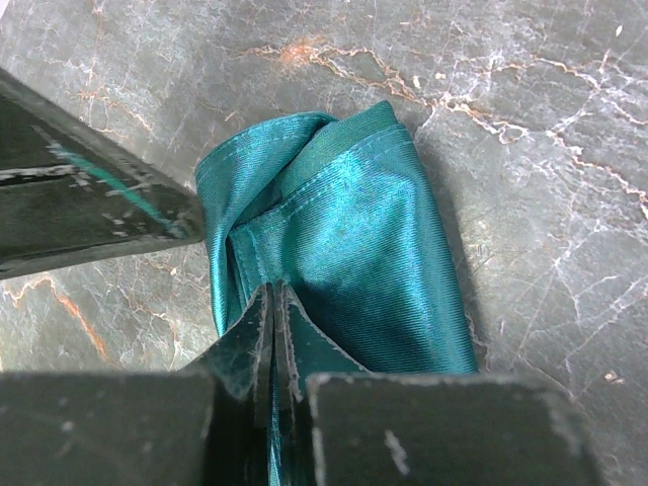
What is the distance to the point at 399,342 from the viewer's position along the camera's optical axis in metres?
0.125

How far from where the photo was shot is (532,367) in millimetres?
119

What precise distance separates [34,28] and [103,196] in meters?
0.269

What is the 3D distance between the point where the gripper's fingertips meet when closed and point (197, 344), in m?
0.053

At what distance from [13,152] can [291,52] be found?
0.353ft

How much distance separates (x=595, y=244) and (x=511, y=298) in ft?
0.077

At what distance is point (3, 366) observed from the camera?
0.860 feet

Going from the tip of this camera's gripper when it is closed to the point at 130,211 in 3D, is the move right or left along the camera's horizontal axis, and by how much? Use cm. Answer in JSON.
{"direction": "left", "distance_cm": 3.2}

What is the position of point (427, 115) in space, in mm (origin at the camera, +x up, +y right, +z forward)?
(39, 32, 139)

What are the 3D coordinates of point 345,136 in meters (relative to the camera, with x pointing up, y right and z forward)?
(0.032, 0.006, 0.132)

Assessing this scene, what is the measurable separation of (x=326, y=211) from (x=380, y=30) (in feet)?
0.217

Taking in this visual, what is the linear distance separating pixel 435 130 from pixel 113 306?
16.9cm

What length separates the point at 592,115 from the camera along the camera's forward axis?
0.118 metres

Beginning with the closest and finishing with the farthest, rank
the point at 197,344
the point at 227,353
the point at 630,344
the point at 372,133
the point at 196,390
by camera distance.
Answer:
the point at 196,390, the point at 227,353, the point at 630,344, the point at 372,133, the point at 197,344

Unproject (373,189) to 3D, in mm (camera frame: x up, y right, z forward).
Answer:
(15, 14, 128)

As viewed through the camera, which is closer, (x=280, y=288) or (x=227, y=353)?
(x=227, y=353)

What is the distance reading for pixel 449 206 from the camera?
0.436ft

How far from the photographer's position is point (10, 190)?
9.5 cm

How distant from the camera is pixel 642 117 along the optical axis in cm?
11.3

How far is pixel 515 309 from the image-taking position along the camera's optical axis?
122 mm

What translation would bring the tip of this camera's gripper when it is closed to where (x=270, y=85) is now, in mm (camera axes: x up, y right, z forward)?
(80, -5, 23)

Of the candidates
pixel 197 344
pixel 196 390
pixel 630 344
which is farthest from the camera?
pixel 197 344

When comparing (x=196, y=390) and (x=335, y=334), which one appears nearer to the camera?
(x=196, y=390)

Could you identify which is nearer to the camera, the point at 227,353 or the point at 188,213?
the point at 227,353

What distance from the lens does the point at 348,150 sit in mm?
130

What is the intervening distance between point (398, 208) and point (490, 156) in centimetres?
3.0

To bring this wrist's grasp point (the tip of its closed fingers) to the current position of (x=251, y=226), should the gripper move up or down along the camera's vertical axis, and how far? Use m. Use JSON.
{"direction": "up", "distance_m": 0.023}
